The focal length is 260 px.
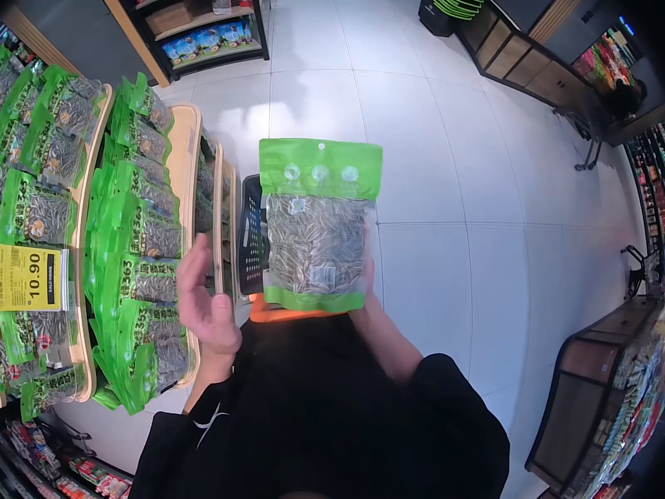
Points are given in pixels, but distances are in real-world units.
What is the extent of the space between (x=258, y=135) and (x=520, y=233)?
2.037 m

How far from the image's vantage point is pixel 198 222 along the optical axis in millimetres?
908

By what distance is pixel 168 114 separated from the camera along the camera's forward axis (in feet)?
2.348

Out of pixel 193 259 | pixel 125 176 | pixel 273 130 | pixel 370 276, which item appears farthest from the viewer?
pixel 273 130

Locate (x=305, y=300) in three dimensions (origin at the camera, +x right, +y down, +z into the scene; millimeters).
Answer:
(-37, 70, 348)

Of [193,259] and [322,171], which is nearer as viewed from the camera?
[193,259]

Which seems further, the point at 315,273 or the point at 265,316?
the point at 265,316

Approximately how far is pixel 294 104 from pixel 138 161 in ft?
4.124

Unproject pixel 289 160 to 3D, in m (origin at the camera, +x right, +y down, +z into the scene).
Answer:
(-0.061, -0.131, 0.358)

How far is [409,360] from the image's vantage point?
38.3cm

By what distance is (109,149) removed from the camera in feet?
1.651

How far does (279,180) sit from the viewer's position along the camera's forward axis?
36.3 centimetres

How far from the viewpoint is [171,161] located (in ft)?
2.424

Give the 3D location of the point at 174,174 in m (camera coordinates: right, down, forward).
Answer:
(-0.534, -0.263, 0.729)

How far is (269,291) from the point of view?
37.4 cm

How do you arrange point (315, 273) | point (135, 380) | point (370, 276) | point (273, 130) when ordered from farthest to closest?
point (273, 130)
point (135, 380)
point (370, 276)
point (315, 273)

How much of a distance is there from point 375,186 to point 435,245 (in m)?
1.311

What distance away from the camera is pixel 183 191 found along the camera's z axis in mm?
716

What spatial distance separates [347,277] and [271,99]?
5.510ft

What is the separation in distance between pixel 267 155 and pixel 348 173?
0.120 m

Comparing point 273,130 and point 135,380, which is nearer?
point 135,380

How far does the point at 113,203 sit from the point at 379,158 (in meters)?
0.643

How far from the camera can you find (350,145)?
35.7 cm
